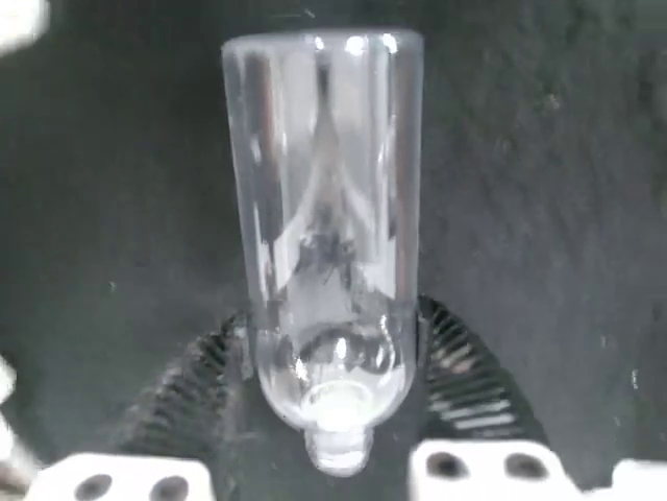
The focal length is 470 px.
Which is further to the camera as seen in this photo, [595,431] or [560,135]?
[595,431]

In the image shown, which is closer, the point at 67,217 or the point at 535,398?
the point at 67,217

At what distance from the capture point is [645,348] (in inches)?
6.63

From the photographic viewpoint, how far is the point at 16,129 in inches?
4.79

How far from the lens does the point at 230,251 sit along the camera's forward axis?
0.140m

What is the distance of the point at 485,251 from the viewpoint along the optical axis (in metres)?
0.147

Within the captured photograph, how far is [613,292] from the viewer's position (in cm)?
15.8

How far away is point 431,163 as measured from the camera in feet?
0.444

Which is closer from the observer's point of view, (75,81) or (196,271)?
(75,81)

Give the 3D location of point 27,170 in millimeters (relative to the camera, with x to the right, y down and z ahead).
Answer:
(-79, -20, 126)

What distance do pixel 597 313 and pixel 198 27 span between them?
0.151 meters

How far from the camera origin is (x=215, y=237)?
5.42 inches

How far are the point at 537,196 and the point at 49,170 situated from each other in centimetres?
13.8

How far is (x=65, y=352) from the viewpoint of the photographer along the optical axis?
0.484ft

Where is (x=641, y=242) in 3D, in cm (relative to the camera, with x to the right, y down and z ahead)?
(10.1, -0.1, 15.2)

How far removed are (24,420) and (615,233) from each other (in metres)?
0.200

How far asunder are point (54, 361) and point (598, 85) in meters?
0.180

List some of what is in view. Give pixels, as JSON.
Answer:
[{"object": "clear bottle", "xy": [324, 188]}]
